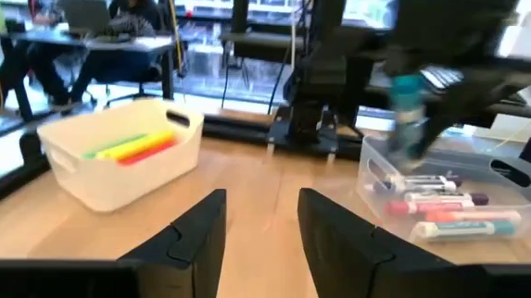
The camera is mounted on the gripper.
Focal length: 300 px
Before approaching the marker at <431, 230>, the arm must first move 219 millimeters to the right and 154 millimeters down.
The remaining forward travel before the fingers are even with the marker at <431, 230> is 203 millimeters.
